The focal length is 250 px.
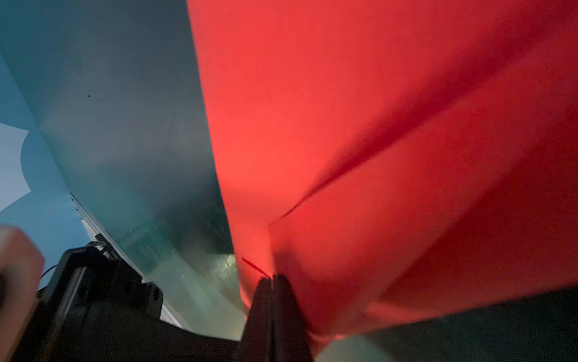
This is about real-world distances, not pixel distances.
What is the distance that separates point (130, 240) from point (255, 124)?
0.291 meters

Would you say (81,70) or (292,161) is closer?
(292,161)

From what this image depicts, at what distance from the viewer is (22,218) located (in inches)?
21.10

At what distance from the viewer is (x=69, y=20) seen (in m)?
0.129

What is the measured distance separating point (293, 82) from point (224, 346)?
0.103 metres

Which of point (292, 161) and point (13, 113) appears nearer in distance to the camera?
point (292, 161)

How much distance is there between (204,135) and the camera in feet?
0.313

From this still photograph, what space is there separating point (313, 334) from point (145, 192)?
0.146 meters

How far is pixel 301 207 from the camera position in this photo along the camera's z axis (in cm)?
7.9

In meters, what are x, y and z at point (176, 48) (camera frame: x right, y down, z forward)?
(-0.040, -0.044, 0.081)

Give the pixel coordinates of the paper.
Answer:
[371,93]

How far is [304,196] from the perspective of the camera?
0.258ft

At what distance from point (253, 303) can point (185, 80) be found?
0.075 m

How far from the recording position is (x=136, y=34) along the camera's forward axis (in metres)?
0.092

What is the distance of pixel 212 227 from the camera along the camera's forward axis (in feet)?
0.419

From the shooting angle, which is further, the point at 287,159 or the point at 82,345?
the point at 82,345

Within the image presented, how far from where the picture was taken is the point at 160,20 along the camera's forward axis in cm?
7.9

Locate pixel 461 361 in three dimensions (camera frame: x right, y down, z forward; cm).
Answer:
(4.0, 3.9, 7.0)
